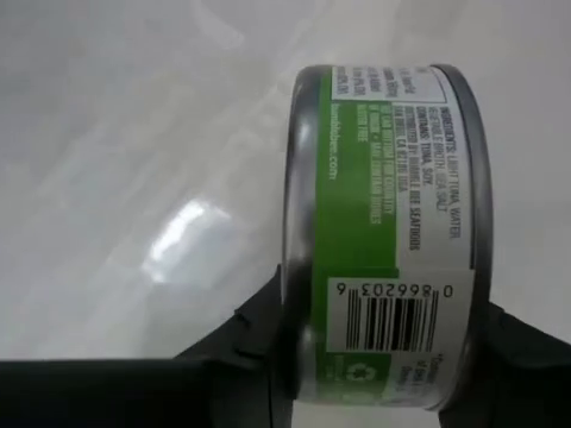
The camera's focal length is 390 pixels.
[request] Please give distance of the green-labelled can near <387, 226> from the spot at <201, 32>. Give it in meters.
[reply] 0.131
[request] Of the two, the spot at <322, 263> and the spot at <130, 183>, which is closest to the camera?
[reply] spot at <322, 263>
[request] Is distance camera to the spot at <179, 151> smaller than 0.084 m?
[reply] nope
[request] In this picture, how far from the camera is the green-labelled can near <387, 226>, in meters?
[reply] 0.065
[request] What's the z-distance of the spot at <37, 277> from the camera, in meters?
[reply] 0.146
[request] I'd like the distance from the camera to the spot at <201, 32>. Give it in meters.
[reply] 0.159
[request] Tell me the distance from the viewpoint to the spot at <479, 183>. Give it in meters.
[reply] 0.066
